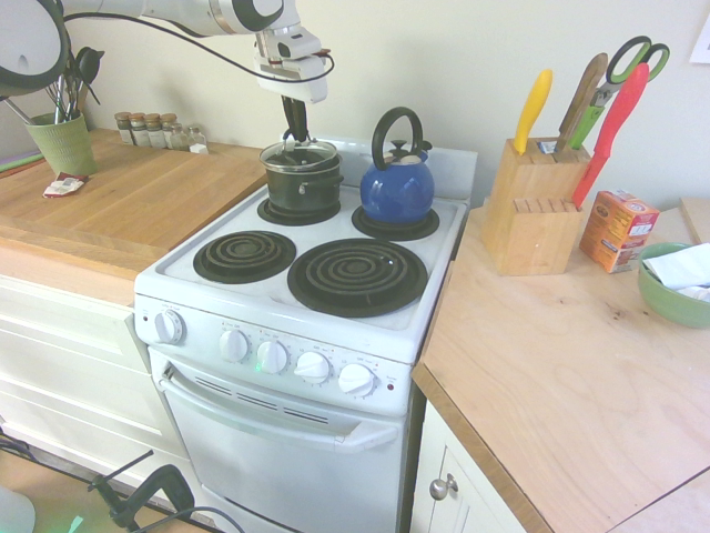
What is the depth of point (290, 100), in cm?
85.5
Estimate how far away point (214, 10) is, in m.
0.669
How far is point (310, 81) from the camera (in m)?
0.762
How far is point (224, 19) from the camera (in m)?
0.674
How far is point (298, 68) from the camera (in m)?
0.754
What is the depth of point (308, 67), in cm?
75.5
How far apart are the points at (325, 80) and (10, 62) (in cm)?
50.3
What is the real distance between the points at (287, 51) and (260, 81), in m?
0.173
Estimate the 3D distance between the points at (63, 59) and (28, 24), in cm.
4.2
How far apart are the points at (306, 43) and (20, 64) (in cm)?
47.1
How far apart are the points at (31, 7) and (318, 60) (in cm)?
46.9
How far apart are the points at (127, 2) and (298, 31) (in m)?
0.332
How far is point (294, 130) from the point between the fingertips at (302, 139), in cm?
2.5
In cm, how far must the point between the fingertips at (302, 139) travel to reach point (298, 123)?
4.3
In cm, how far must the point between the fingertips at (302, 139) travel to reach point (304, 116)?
5.3
